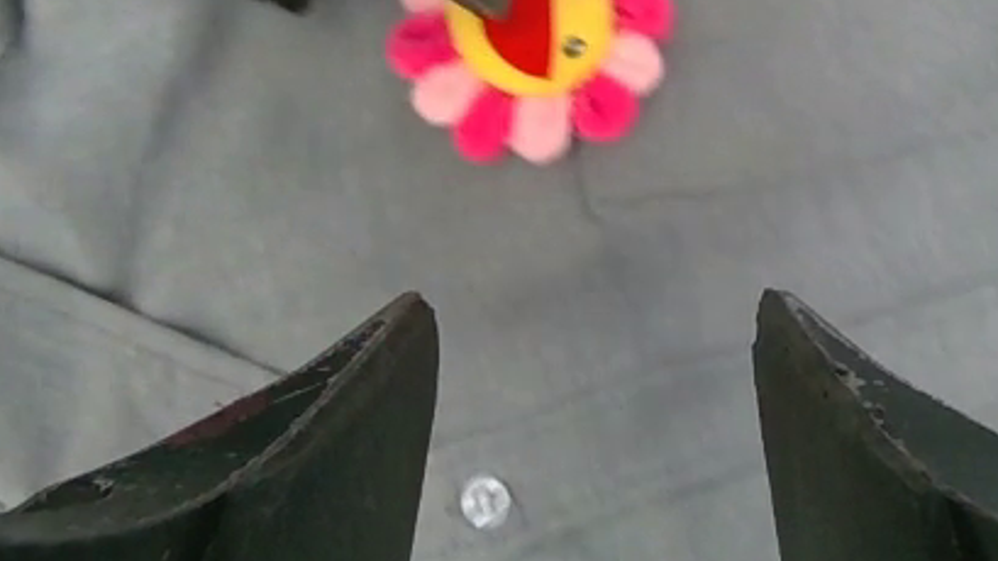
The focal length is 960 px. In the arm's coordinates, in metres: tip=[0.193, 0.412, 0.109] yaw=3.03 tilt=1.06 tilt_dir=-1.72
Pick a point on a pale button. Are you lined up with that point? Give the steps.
Pale button: pixel (486, 498)
Where the gripper would land if lowered vertically: (571, 330)
Gap right in the picture ~ -0.019 m
Gap up in the picture ~ -0.040 m
Picture right, in the arm's axes = (cos(yaw), sin(yaw)) = (cos(3.03), sin(3.03)) = (-0.994, 0.111)
Picture up, in the arm's axes = (-sin(yaw), cos(yaw)) = (-0.111, -0.994)
Move = gap right * picture right + gap up * picture up = -0.019 * (-0.994, 0.111) + (-0.040) * (-0.111, -0.994) = (0.023, 0.038) m
New position = tip + move = (0.193, 0.412) + (0.023, 0.038) = (0.216, 0.450) m
Distance to move = sqrt(0.023**2 + 0.038**2) = 0.044 m
Lined up (within 0.02 m)? 0.044 >= 0.02, so no
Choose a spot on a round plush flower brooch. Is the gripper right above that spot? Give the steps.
Round plush flower brooch: pixel (557, 71)
Where the gripper would land if lowered vertically: (571, 330)
Gap right in the picture ~ -0.005 m
Gap up in the picture ~ 0.060 m
Picture right, in the arm's axes = (cos(yaw), sin(yaw)) = (cos(3.03), sin(3.03)) = (-0.994, 0.111)
Picture up, in the arm's axes = (-sin(yaw), cos(yaw)) = (-0.111, -0.994)
Move = gap right * picture right + gap up * picture up = -0.005 * (-0.994, 0.111) + 0.060 * (-0.111, -0.994) = (-0.002, -0.060) m
New position = tip + move = (0.193, 0.412) + (-0.002, -0.060) = (0.191, 0.352) m
Distance to move = sqrt((-0.002)**2 + (-0.060)**2) = 0.060 m
Lined up (within 0.02 m)? 0.060 >= 0.02, so no
